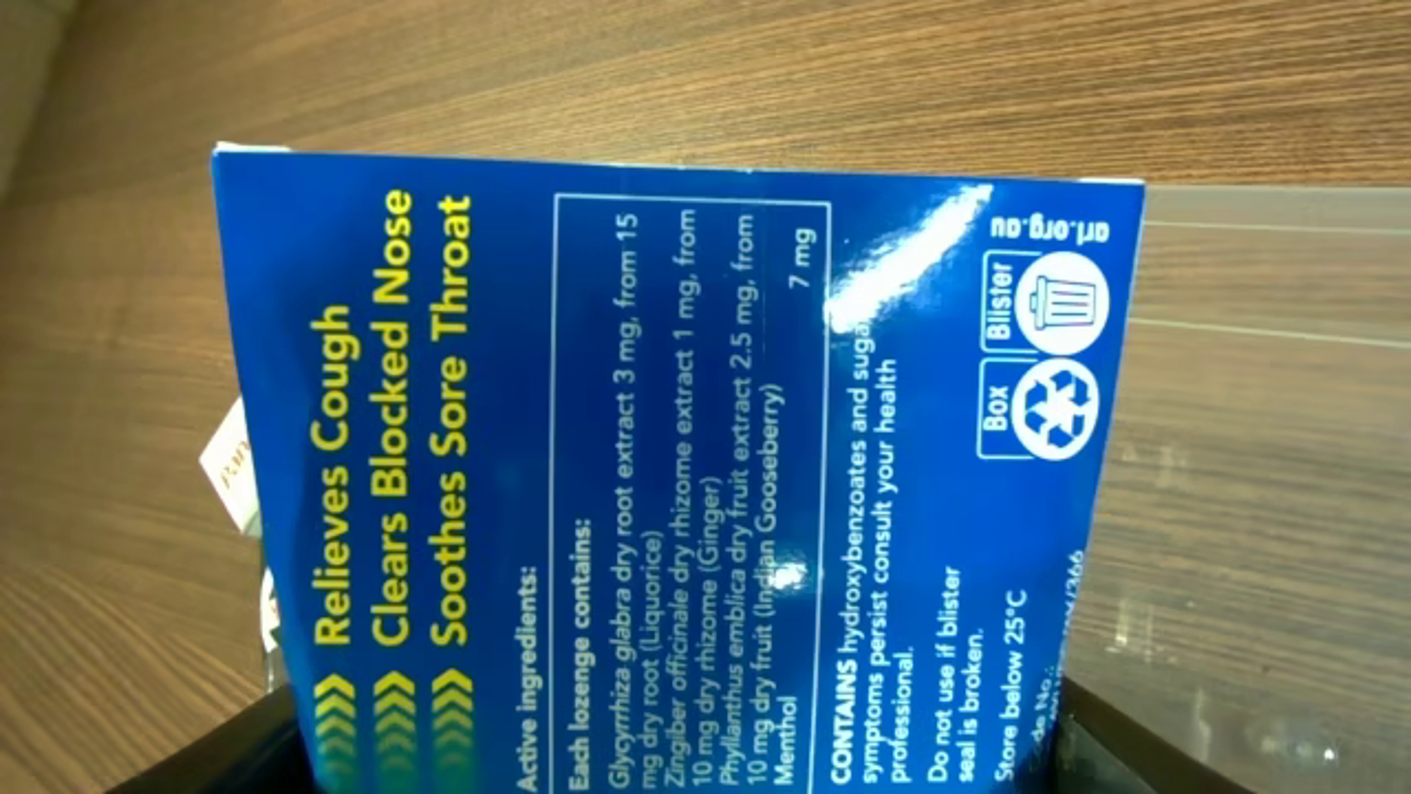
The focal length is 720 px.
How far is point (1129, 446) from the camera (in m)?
0.164
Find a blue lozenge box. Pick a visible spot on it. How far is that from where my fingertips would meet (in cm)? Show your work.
Where the fingertips would meet: pixel (697, 657), depth ≈ 9.5 cm
Blue lozenge box: pixel (660, 442), depth ≈ 6.2 cm
Ahead = object depth − fingertip depth = 6.2 − 9.5 = -3.3 cm
Right of the fingertips ≈ -0.3 cm
Down from the fingertips ≈ -3.1 cm
Total distance = √(ahead² + right² + down²) = √((-3.3)² + (-0.3)² + (-3.1)²) = 4.5 cm
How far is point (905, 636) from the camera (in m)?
0.065
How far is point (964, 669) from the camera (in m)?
0.066
